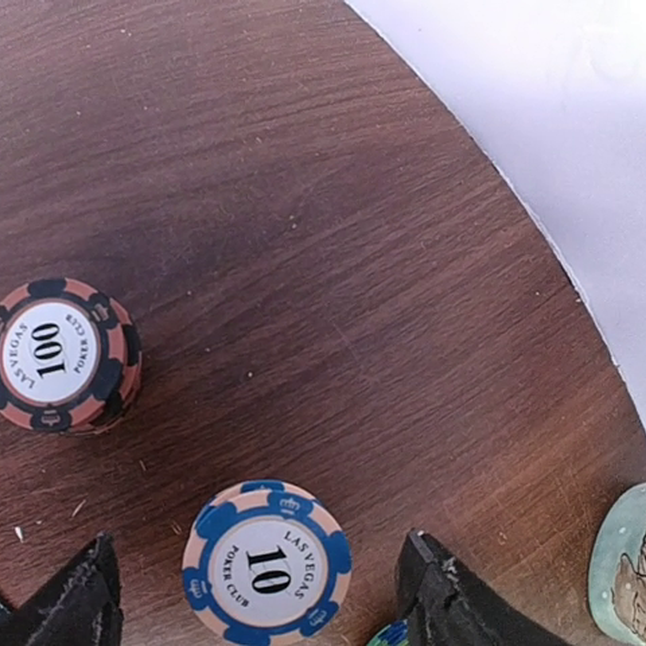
How far ahead along the tool axis is the chip at [268, 552] from the TCP?
0.009 meters
